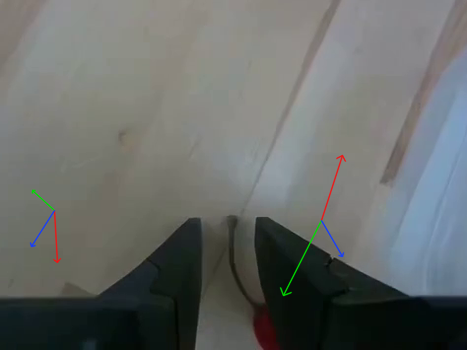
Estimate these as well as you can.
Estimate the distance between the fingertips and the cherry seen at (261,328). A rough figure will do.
4 cm.
